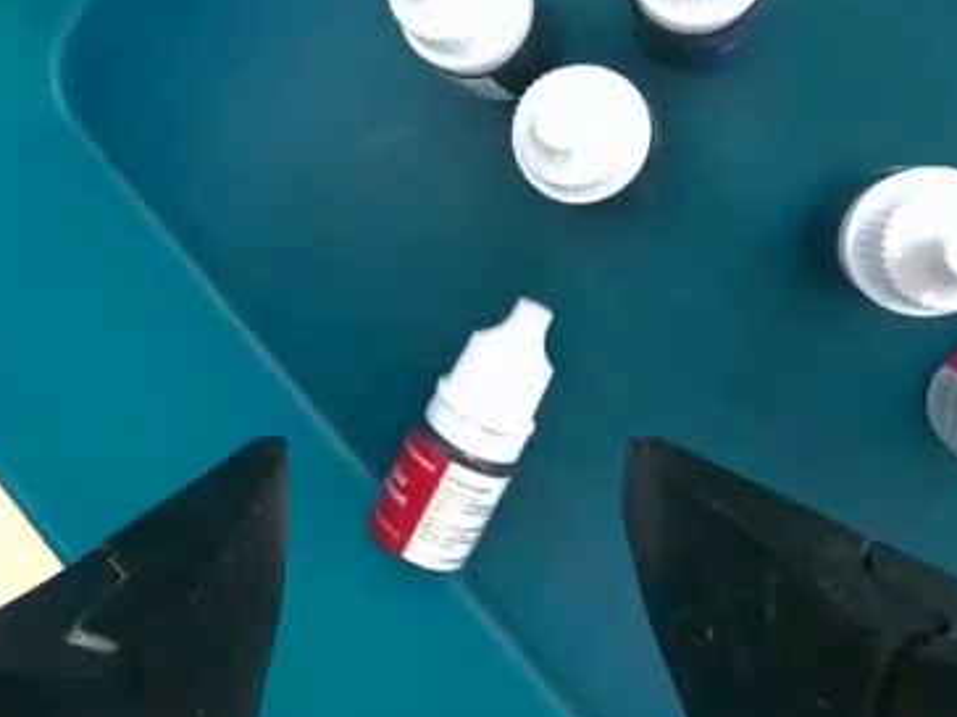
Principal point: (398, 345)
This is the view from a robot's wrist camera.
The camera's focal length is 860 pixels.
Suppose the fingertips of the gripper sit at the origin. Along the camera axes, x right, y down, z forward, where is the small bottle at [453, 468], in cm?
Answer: 0.0, 0.2, 3.0
